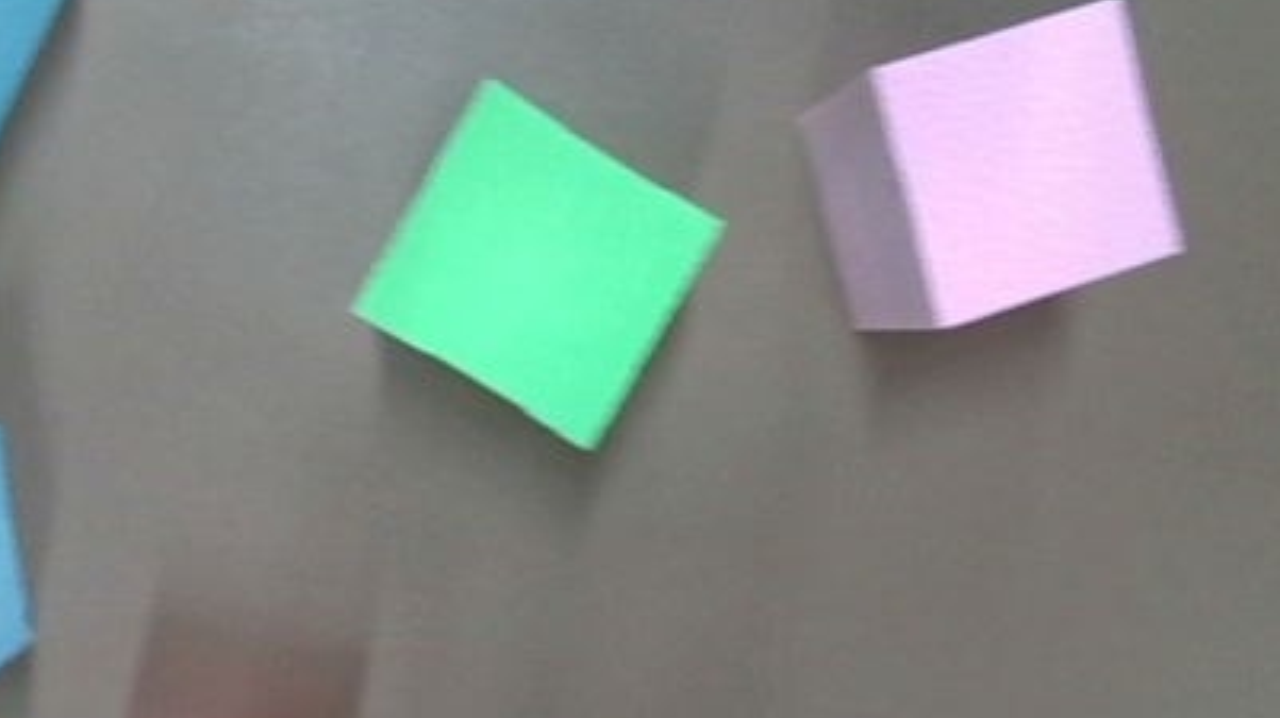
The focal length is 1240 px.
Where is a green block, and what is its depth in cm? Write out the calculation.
Location: (537, 269)
Opposite edges: (419, 194), (658, 335)
Size in pixels = √((658 − 419)² + (335 − 194)²) = 277 px
Real size ≈ 6.1 cm
Depth = focal length × real size / size in pixels = 1240 × 6.1 / 277 = 27.3 cm
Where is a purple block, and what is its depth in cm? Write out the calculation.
Location: (991, 177)
Opposite edges: (829, 223), (1150, 127)
Size in pixels = √((1150 − 829)² + (223 − 127)²) = 335 px
Real size ≈ 7.8 cm
Depth = focal length × real size / size in pixels = 1240 × 7.8 / 335 = 28.9 cm
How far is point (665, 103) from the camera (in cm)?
33.0
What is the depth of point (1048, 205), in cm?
27.8
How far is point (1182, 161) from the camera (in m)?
0.343
